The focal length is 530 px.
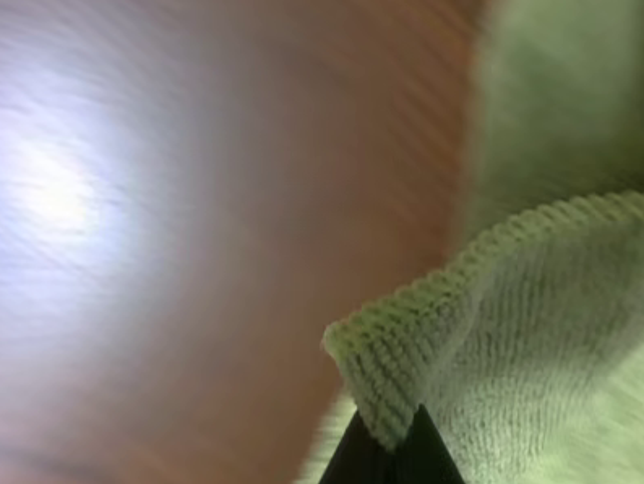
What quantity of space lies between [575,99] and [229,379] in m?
0.128

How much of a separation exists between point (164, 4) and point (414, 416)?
4.13 inches

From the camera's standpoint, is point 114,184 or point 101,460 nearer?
point 114,184

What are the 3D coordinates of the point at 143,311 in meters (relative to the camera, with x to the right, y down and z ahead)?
(-0.051, 0.020, 0.159)

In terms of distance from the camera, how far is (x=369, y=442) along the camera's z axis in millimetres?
76

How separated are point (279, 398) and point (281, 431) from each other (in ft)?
0.045

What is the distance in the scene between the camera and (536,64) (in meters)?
0.123

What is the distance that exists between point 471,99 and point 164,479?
16.0 centimetres

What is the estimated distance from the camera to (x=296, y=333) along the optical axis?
16.1cm

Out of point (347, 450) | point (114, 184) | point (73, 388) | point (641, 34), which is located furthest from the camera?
point (73, 388)

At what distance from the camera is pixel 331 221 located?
5.76 inches

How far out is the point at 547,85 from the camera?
125mm

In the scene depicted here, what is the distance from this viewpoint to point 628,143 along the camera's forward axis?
0.419 ft

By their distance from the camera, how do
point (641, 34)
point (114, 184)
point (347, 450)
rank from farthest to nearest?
1. point (114, 184)
2. point (641, 34)
3. point (347, 450)

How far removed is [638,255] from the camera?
0.125 metres

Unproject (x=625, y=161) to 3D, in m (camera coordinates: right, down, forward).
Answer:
(0.079, -0.021, 0.130)

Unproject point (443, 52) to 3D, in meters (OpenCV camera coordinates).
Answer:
(0.030, -0.047, 0.128)

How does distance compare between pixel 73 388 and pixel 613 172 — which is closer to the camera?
pixel 613 172

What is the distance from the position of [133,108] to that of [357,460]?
103mm

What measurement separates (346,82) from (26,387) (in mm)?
134

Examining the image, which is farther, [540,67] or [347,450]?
[540,67]

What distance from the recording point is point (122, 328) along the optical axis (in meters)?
0.162

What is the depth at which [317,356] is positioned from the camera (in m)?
0.164
